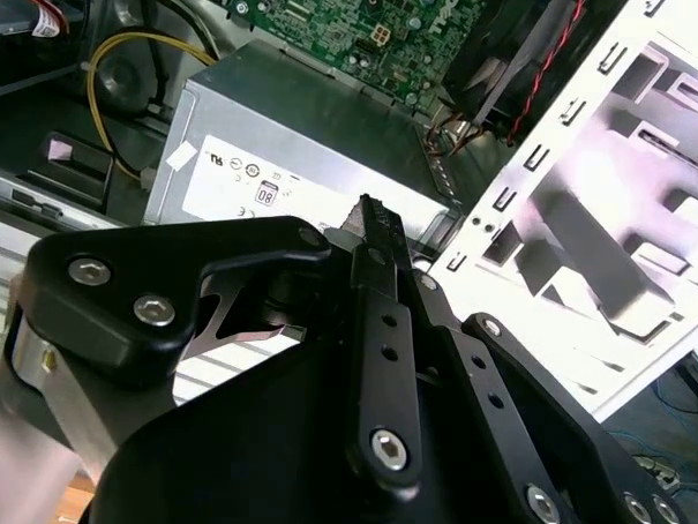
Question: what depth is pixel (502,429) at
Answer: roughly 7.9cm

Question: does the camera sit more than 83cm from pixel (595,322)
Answer: nope

Question: As seen in the photo, which lies farther from the camera: pixel (140,261) or pixel (636,287)?
Answer: pixel (636,287)

Question: Check which of pixel (9,218) and pixel (287,306) is farther from the camera.
Answer: pixel (9,218)

Question: How much distance separates the camera from pixel (486,439)?
Answer: roughly 7.6cm

Question: What distance is there between pixel (9,218) and pixel (636,287)?
Answer: roughly 33.7cm

